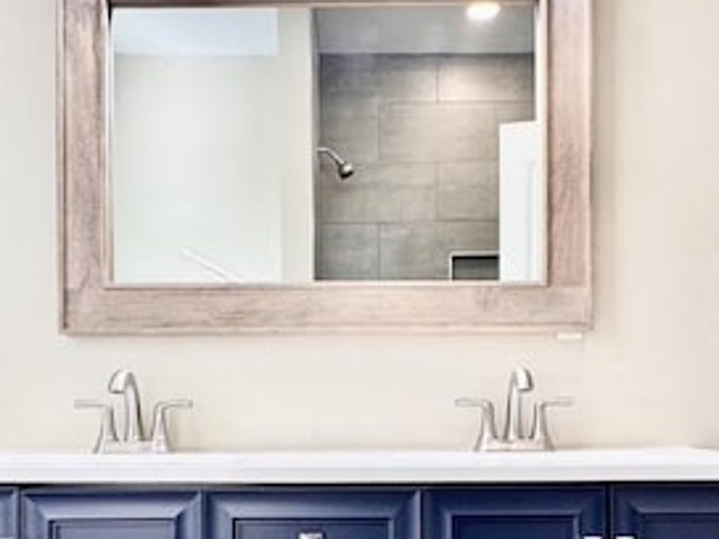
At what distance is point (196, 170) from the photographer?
2123 millimetres

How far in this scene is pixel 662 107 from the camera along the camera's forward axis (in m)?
2.16

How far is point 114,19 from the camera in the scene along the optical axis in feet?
7.10

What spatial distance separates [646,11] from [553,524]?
3.86 ft

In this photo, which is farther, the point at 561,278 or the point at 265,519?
the point at 561,278

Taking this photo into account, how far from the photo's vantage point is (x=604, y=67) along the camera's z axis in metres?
2.17

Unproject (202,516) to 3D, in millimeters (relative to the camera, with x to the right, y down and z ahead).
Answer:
(-247, 386, 1515)

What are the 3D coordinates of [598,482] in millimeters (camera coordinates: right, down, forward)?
(372, 331, 1519)

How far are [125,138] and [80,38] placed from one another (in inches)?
8.8

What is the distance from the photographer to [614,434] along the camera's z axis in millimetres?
2059

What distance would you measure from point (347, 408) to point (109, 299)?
0.54 metres

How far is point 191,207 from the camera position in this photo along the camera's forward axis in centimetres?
211

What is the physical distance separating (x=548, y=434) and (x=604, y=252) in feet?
1.31

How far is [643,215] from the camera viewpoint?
6.97 ft

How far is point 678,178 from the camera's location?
2.14 m

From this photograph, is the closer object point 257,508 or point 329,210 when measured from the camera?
point 257,508

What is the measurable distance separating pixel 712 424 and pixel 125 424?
1221 mm

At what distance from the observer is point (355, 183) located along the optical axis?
2105 millimetres

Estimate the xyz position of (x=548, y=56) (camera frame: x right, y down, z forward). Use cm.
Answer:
(39, -43, 213)

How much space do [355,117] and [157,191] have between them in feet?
1.44
